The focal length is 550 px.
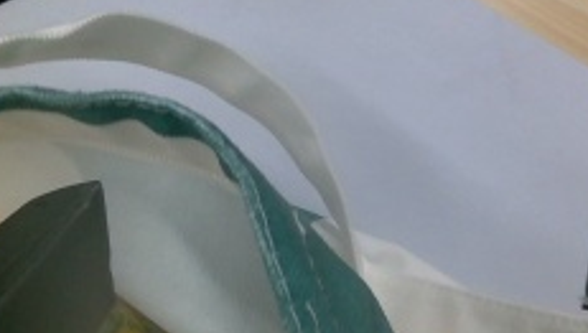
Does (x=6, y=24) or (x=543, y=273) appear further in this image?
(x=6, y=24)

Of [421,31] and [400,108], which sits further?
[421,31]

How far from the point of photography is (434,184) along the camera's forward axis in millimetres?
276

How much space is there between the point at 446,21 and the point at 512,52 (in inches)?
1.75

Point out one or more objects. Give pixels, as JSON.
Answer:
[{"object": "white handle strap", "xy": [182, 57]}]

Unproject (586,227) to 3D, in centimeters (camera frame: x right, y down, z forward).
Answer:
(13.6, 2.8, 25.5)

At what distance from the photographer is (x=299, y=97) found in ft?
1.03

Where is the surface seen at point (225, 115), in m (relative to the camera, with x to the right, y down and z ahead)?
(-0.038, -0.028, 0.308)

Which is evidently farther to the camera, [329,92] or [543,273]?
[329,92]

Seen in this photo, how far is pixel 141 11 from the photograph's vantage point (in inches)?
14.58

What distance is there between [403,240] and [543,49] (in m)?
0.15

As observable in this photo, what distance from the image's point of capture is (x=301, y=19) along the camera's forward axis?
351 mm

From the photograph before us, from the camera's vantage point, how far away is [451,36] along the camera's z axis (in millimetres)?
330

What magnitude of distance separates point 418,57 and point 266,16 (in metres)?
0.10

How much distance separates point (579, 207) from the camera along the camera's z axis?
0.856 feet

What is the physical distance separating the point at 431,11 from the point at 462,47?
0.115ft

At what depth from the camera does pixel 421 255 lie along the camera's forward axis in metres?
0.26

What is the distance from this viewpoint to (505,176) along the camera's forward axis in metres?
0.27
